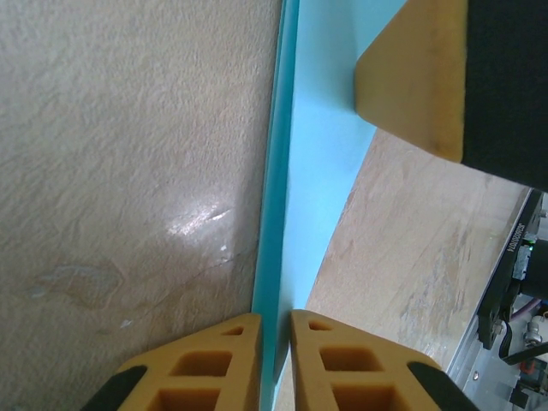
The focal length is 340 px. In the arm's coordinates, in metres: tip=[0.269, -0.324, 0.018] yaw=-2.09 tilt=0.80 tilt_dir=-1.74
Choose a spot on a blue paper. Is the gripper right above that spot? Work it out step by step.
Blue paper: pixel (318, 137)
Spot straight below the gripper: (273, 325)
Gap right in the image: about 0.019 m
Gap up in the image: about 0.051 m
Image right, in the arm's axes = (cos(yaw), sin(yaw)) = (cos(-2.09), sin(-2.09)) = (-0.496, -0.868)
Image up, in the arm's axes = (-sin(yaw), cos(yaw)) = (0.868, -0.496)
Move = gap right * image right + gap up * image up = 0.019 * (-0.496, -0.868) + 0.051 * (0.868, -0.496) = (0.035, -0.042) m
New position = tip + move = (0.269, -0.324) + (0.035, -0.042) = (0.304, -0.366) m
Length of the move = sqrt(0.035^2 + (-0.042)^2) = 0.055 m
Lined up (within 0.02 m)? 0.055 >= 0.02, so no
